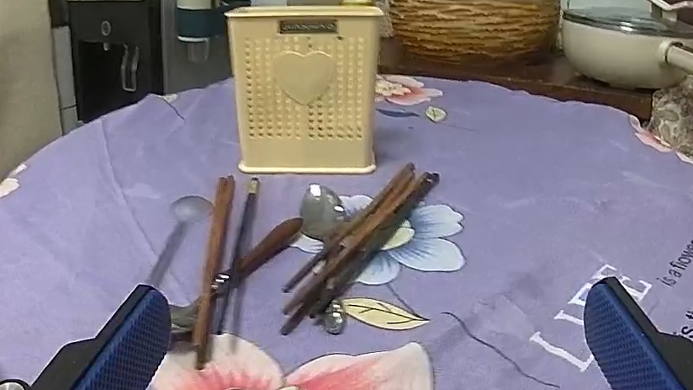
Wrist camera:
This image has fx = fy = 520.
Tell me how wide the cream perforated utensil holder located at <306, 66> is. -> Around 5.1 inches.
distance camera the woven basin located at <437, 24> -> Around 39.3 inches.
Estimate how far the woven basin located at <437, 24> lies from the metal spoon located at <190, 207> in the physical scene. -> Around 27.8 inches.
